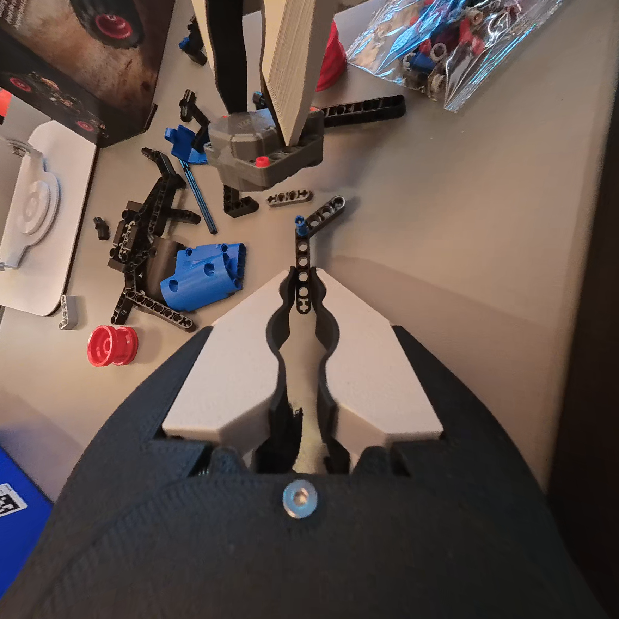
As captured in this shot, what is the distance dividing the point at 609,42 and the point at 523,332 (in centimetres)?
12.8

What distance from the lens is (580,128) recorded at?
0.395 feet

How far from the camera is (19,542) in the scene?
0.647 feet

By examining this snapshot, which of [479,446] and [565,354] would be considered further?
[565,354]

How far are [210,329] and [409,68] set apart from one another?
0.173 meters

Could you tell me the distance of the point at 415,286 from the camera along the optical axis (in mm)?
141

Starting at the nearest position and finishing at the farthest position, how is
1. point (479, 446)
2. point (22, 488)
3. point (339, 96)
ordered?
point (479, 446)
point (339, 96)
point (22, 488)

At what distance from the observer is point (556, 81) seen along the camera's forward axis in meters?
0.126

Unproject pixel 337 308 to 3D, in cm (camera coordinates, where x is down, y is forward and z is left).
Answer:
(0.0, 10.3, -1.0)

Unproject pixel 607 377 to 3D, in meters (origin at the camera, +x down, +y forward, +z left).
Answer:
(0.023, 0.100, -0.101)

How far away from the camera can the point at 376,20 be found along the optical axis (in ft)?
0.546

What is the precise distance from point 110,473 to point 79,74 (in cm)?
28.7

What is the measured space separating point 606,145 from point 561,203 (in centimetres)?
2.8

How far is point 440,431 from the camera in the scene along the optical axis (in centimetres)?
6.5

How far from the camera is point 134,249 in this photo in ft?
0.719

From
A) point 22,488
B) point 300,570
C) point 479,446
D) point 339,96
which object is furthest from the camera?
point 22,488

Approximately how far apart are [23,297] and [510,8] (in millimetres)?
458

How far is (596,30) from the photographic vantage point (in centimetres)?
12.2

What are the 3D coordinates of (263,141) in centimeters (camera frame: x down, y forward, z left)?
(-6.8, 11.2, 1.9)

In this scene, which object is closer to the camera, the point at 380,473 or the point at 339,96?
the point at 380,473

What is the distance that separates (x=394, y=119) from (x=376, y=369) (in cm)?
14.6

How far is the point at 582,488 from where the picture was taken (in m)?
0.100
